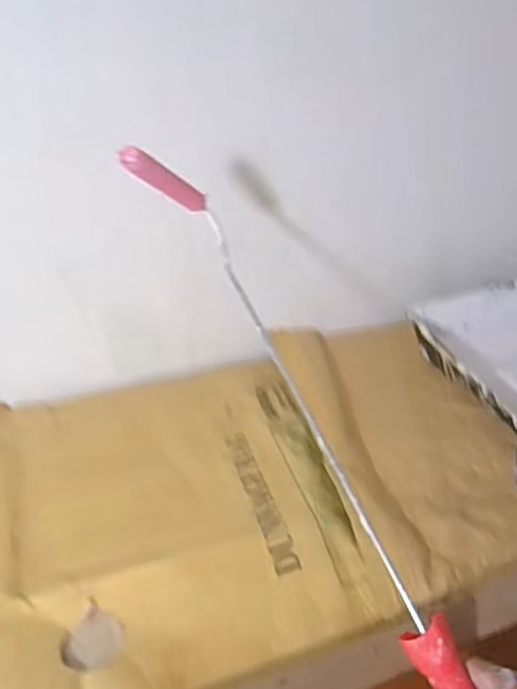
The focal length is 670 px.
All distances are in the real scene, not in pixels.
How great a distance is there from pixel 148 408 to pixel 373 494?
35.1 centimetres

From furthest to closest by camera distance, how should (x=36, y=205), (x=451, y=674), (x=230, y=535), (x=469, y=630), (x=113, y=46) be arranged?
1. (x=36, y=205)
2. (x=113, y=46)
3. (x=230, y=535)
4. (x=469, y=630)
5. (x=451, y=674)

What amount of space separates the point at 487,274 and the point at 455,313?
3.71 inches

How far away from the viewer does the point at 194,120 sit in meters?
0.851

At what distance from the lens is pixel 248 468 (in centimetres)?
80.2

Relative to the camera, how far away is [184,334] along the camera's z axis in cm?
96.4

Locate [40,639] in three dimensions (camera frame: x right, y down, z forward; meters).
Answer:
(-0.191, 0.267, 0.633)

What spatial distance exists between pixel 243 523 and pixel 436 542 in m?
0.203

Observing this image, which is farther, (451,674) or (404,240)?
(404,240)

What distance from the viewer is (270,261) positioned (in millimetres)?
968

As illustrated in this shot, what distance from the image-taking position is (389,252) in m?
1.018

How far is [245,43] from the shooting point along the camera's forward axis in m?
0.818

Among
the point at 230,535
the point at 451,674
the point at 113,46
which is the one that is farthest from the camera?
the point at 113,46

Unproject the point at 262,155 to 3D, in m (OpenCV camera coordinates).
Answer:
(0.011, -0.247, 0.896)

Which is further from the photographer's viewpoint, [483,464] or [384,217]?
[384,217]

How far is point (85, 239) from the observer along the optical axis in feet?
2.950

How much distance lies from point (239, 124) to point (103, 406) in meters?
0.412

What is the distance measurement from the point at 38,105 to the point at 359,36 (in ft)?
1.303

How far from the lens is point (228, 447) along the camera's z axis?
0.852m

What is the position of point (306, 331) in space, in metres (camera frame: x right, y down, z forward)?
(0.077, -0.019, 0.987)

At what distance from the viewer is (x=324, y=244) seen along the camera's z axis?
0.984m

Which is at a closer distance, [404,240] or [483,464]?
[483,464]

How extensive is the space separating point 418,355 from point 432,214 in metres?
0.228
